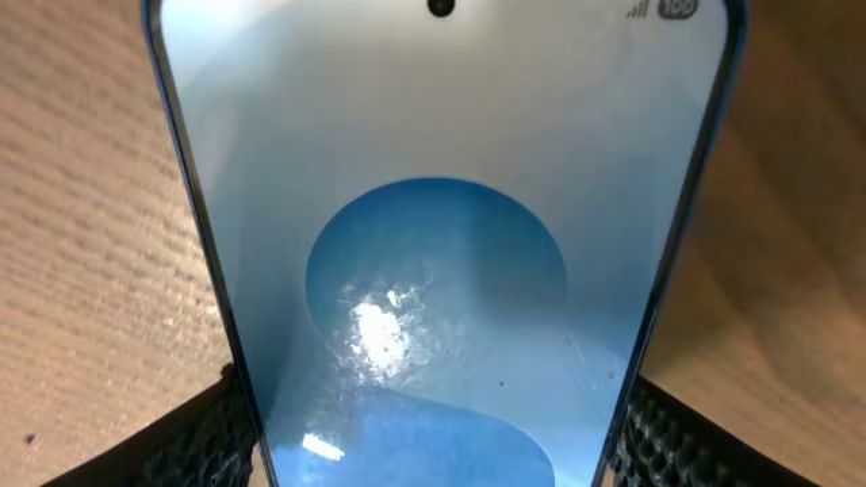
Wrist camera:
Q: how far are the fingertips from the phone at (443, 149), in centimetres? Roughly 5.6 cm.
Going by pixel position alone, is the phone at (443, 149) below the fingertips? No.
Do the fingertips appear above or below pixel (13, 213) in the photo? Below.
